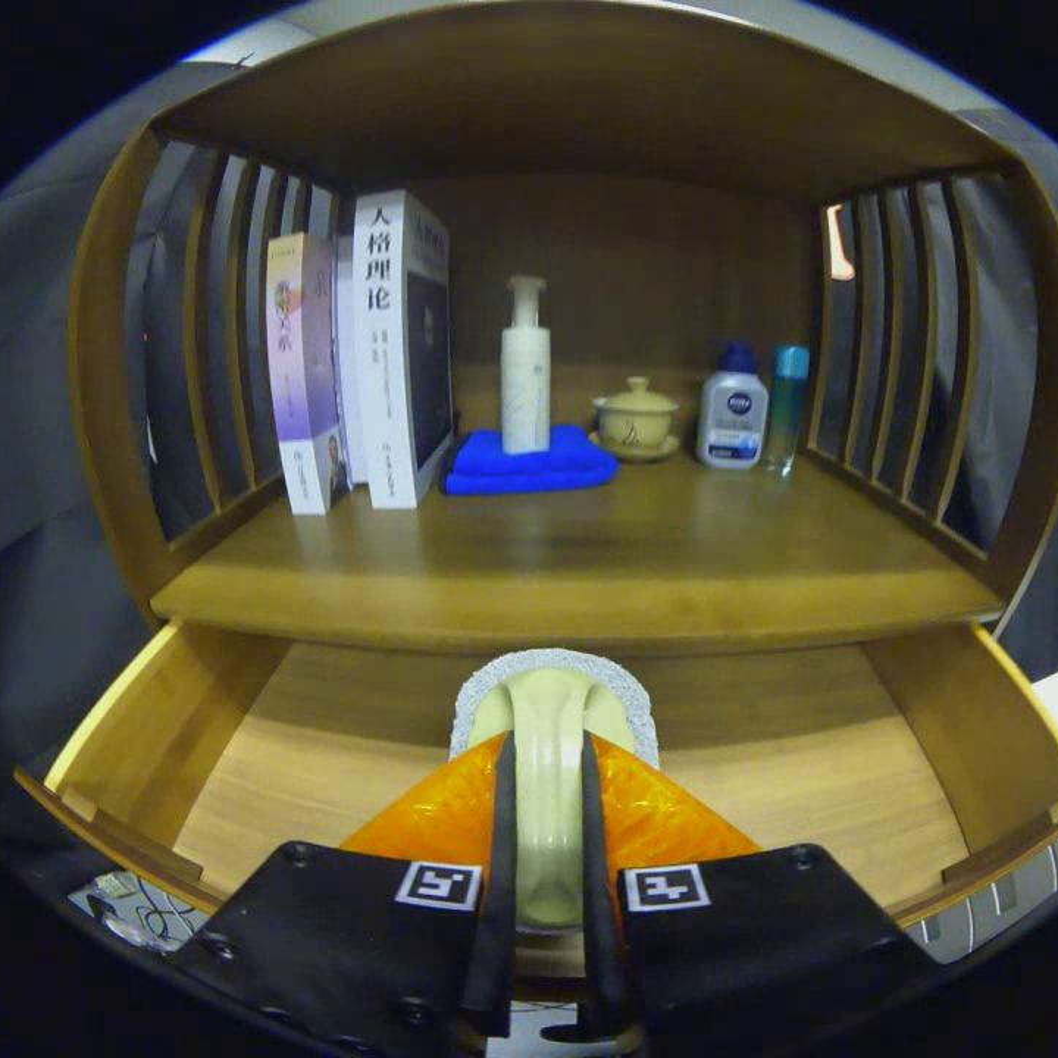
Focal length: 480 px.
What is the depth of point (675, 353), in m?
0.452
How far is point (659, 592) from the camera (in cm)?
23.8
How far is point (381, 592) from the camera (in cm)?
23.2
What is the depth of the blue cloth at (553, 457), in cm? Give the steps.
True span ≈ 12.3 cm
Edges: (453, 463), (611, 454)
Span in the image = √((611 - 453)² + (463 - 454)²) = 158 px
Depth = focal length × true span / span in the image = 480 × 12.3 / 158 = 37.4 cm
